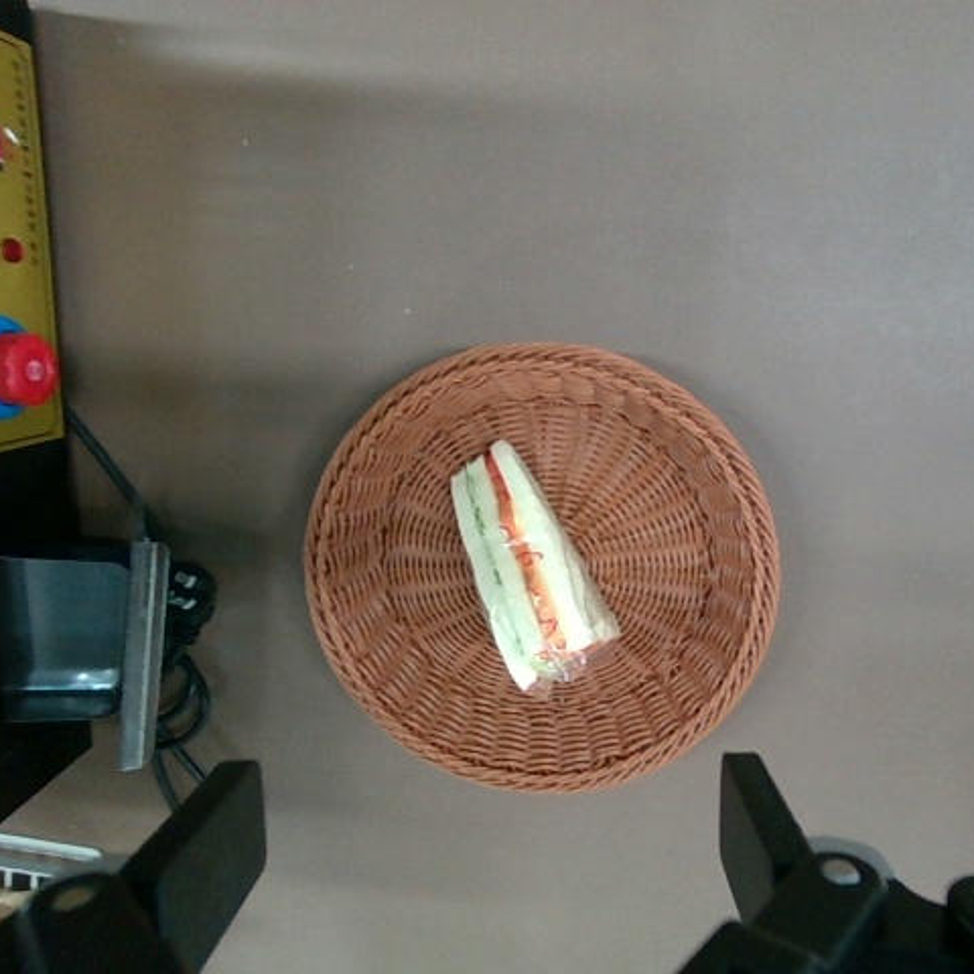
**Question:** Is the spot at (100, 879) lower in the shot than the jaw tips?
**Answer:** Yes

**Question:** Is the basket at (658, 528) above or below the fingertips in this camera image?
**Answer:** Above

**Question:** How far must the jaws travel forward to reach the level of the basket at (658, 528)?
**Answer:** 35.4 cm

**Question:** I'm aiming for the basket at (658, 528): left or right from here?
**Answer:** Right

